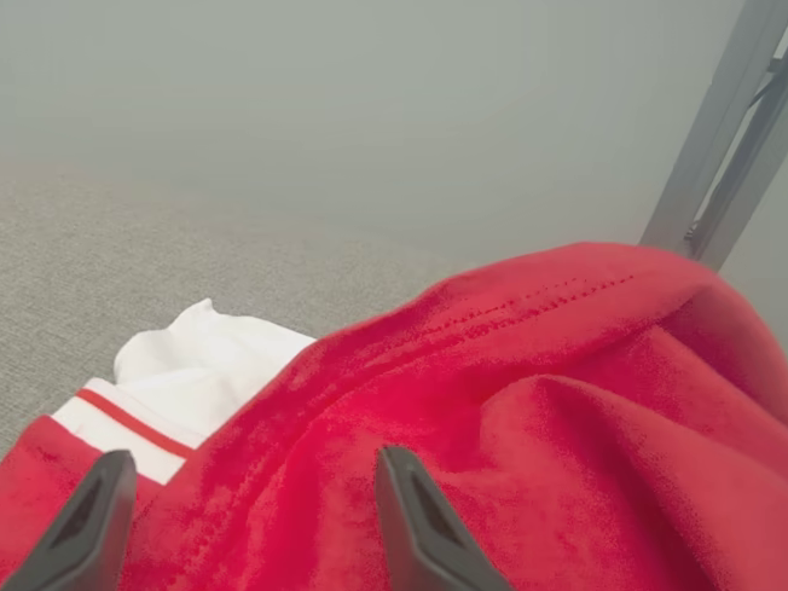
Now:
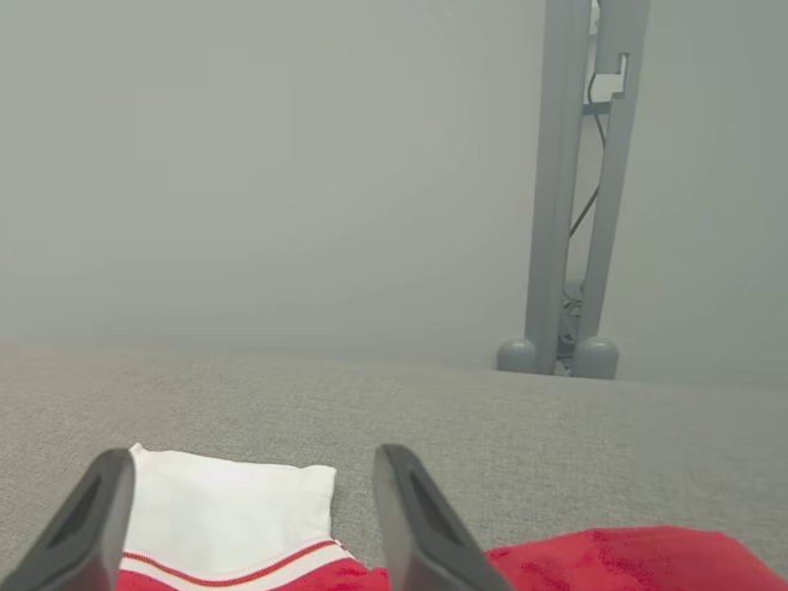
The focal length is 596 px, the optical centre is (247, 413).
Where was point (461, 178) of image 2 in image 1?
[618, 64]
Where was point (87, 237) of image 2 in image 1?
[135, 48]
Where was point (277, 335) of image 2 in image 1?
[335, 216]
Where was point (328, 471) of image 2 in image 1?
hidden
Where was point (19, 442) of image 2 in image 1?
[42, 270]
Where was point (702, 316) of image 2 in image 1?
out of view
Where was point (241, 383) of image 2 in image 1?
[332, 253]
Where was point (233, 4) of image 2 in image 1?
out of view
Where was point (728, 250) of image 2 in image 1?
out of view
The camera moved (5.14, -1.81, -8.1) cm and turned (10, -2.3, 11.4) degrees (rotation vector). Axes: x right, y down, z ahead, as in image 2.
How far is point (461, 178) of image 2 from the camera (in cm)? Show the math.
Match in image 1: (618, 64)
Lens distortion: too large to triangulate
Depth by eye: about 56.5 cm
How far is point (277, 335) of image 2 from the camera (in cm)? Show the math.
Match in image 1: (335, 216)
Lens distortion: small
Corrected for the turn = (335, 216) rotated by (-10, 2.3, -11.4) degrees = (326, 310)
Shift in x = 326 - 277 = 49 px
Pixels from centre = 326 - 247 = 79 px
Depth = (focal length * move right - pixels from centre * move ahead) / shift = (596 * 5.14 - 79 * (-8.1)) / 49 = (3063.44 - (-639.9)) / 49 = 3703.34 / 49 = 75.6 cm
